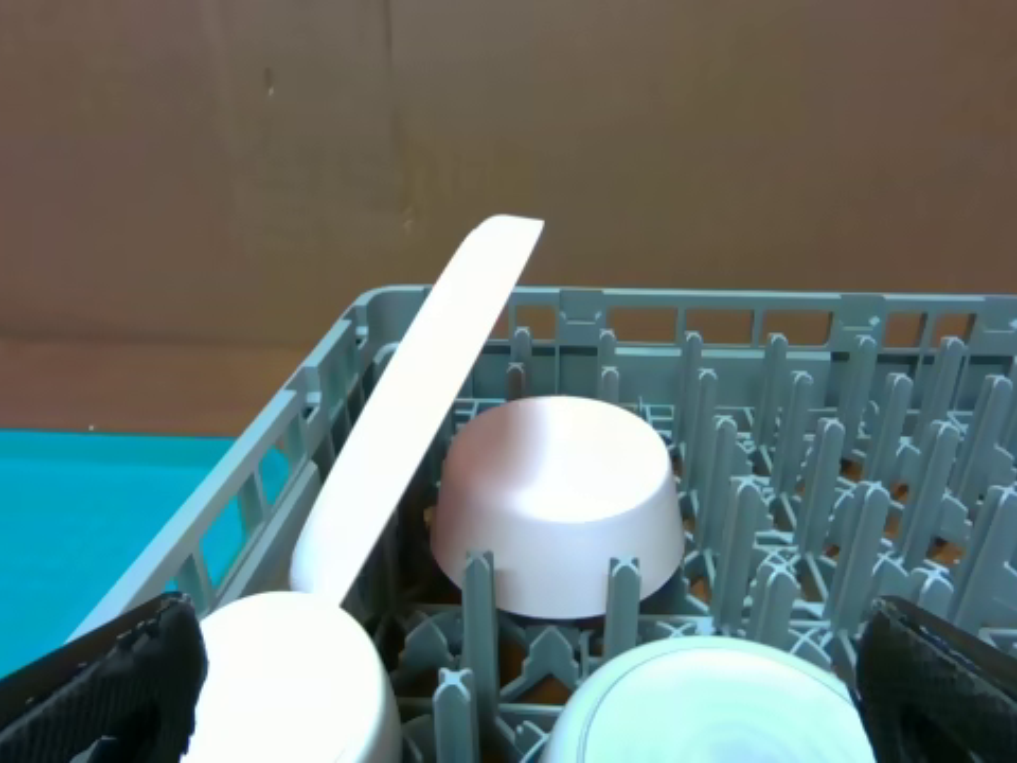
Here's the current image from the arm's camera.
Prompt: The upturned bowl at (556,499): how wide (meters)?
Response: Close to 0.105 meters.

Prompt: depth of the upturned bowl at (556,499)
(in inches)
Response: 10.6 inches.

